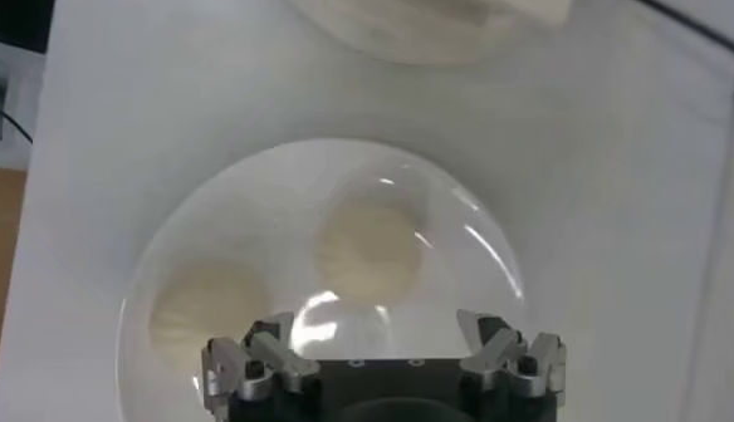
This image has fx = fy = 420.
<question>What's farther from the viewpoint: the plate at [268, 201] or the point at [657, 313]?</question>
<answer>The point at [657, 313]</answer>
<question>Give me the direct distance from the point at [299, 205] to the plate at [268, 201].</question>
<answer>~2.4 centimeters</answer>
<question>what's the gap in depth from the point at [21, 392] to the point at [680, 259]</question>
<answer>~12.1 centimeters</answer>
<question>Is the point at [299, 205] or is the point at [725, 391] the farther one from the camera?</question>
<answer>The point at [725, 391]</answer>
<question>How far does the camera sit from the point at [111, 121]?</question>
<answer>~30.3 centimeters</answer>
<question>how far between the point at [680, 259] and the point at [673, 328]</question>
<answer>~6.9 centimeters</answer>
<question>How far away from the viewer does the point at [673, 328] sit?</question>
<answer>~40.9 centimeters</answer>
